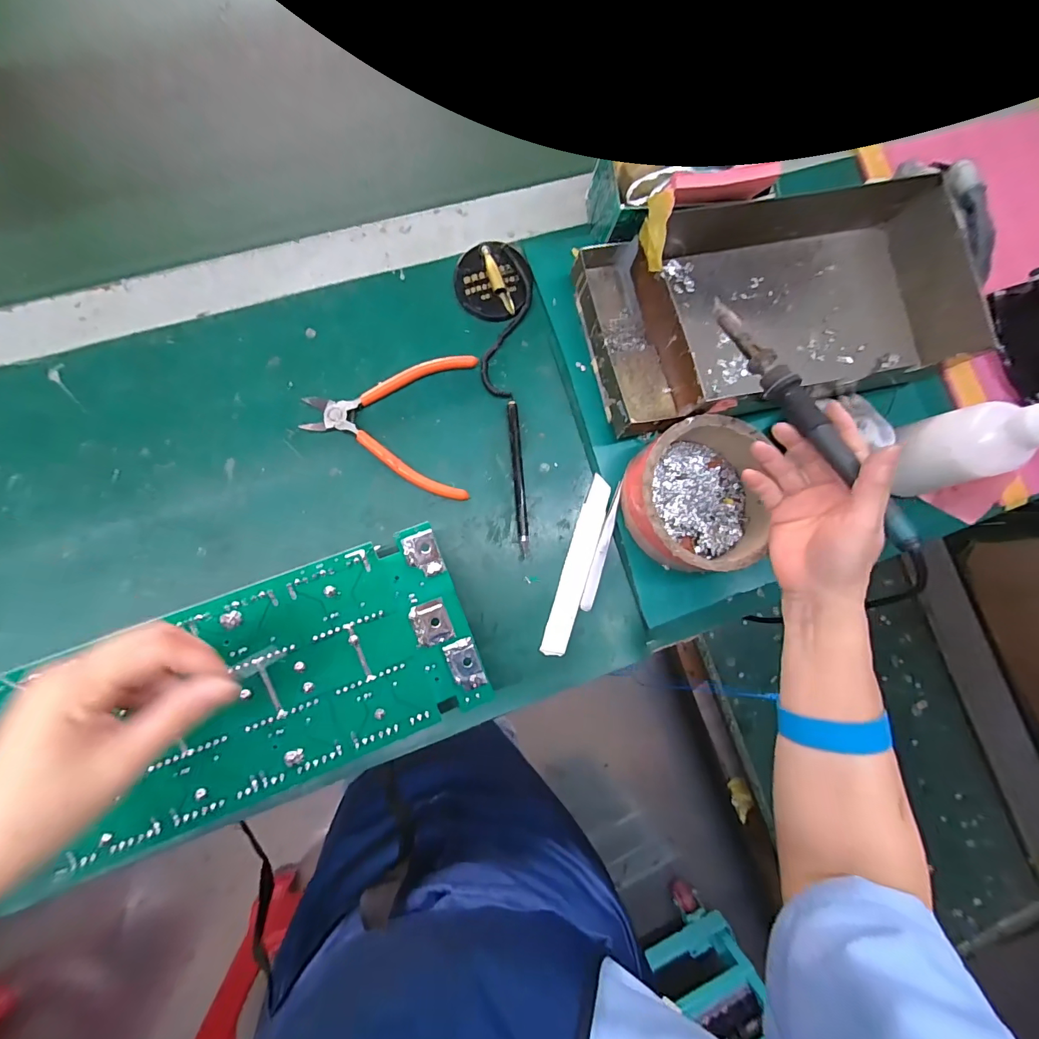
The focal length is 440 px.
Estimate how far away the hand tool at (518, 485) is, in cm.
38.5
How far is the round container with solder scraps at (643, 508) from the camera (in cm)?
37.1
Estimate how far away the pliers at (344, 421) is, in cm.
37.6
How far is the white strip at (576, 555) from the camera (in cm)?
38.1
